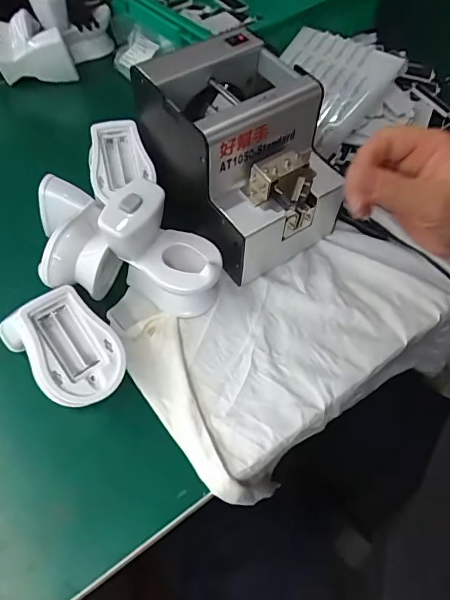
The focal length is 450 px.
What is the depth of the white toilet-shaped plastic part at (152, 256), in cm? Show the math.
Edges: (108, 197), (211, 307)
Physical size ≈ 13.7 cm
Size in the image = √((211 - 108)² + (307 - 197)²) = 151 px
Distance from the camera = focal length · physical size / size in the image = 450 · 13.7 / 151 = 40.8 cm
